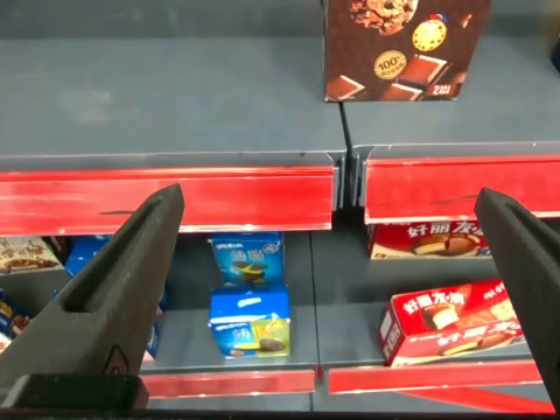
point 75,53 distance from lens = 30.3 cm
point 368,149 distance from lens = 22.6 cm
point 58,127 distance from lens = 24.8 cm
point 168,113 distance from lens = 25.3 cm
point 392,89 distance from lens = 24.3 cm
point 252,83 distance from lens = 27.2 cm
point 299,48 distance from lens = 30.1 cm
